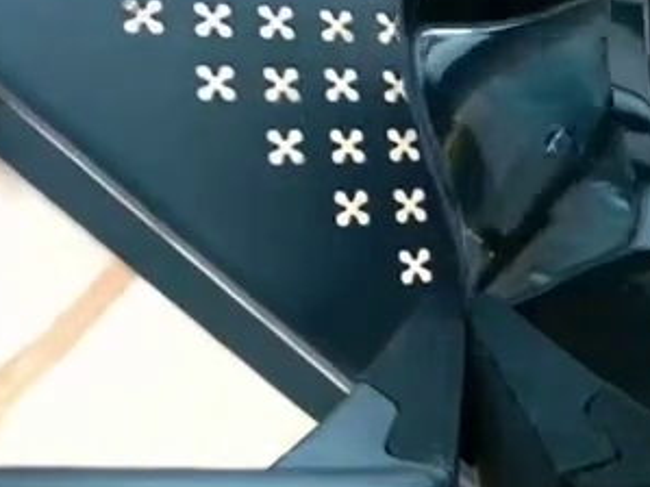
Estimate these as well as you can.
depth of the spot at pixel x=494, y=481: 8 cm
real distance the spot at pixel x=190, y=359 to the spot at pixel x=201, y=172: 16 cm
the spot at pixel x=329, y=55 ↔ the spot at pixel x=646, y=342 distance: 8 cm
